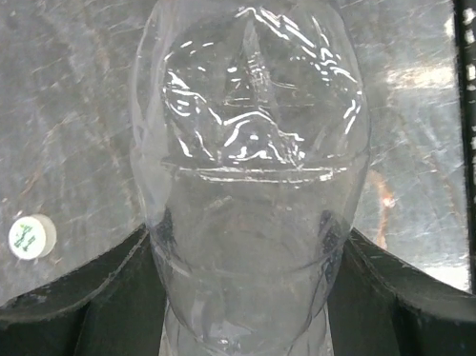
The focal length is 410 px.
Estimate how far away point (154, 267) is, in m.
0.11
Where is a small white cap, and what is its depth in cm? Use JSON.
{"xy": [31, 234], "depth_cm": 28.1}
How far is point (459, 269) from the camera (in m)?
0.24
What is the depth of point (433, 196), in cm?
24.1
